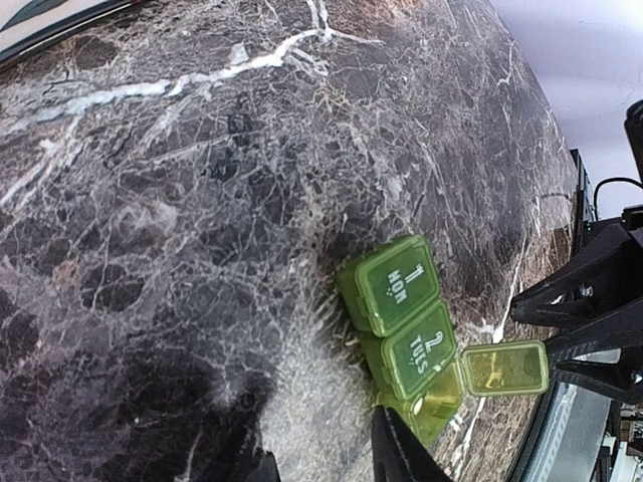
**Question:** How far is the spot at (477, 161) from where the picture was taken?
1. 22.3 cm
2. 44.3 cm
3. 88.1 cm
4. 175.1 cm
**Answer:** 1

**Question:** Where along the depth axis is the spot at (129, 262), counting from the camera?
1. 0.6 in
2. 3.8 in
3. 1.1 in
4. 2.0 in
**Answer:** 2

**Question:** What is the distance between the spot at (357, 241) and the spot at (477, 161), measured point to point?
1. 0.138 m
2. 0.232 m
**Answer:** 1

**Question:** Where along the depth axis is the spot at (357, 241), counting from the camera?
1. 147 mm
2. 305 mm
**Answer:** 1

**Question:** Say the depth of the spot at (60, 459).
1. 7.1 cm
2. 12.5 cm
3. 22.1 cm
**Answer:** 1

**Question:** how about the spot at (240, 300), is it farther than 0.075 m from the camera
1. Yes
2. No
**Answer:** 1

